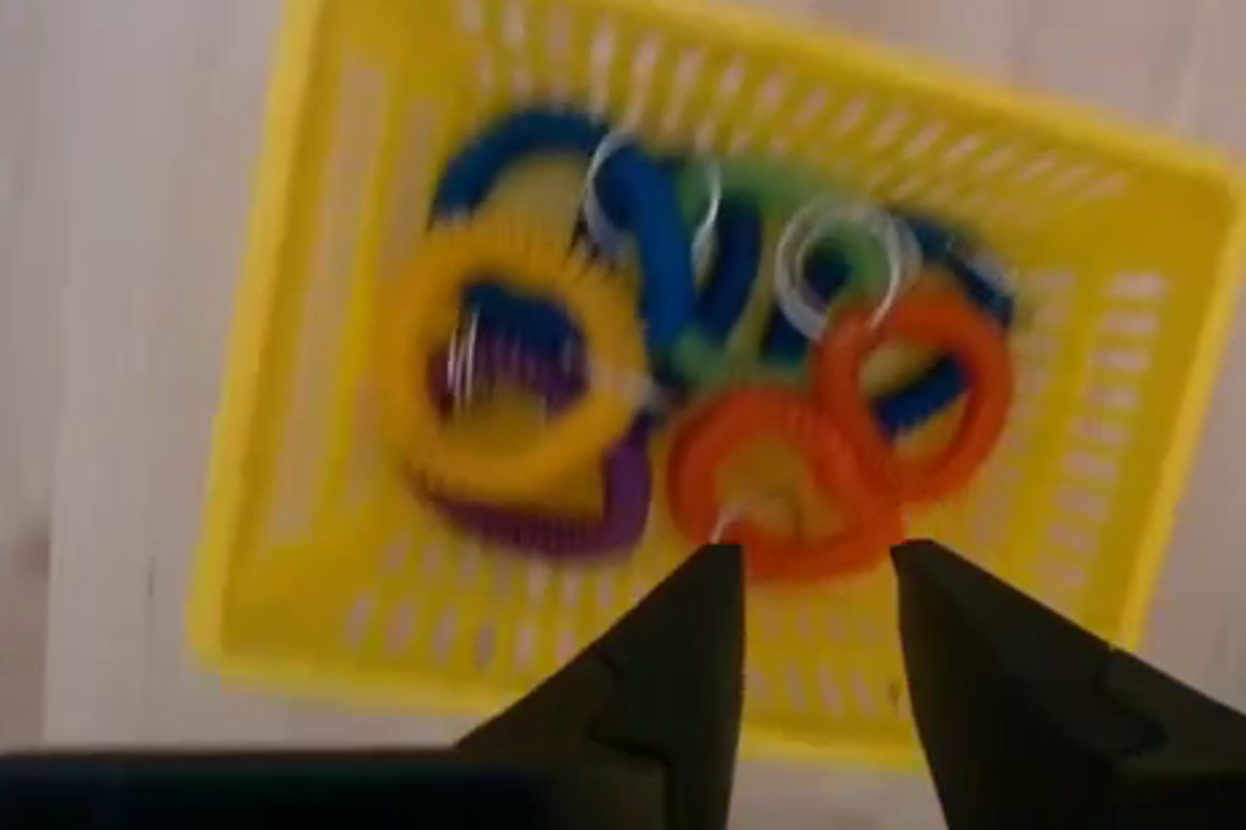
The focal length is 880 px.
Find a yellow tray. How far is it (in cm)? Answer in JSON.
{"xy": [354, 340], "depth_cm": 17.3}
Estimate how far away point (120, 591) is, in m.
0.174
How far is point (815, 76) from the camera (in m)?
0.136
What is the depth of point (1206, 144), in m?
0.202
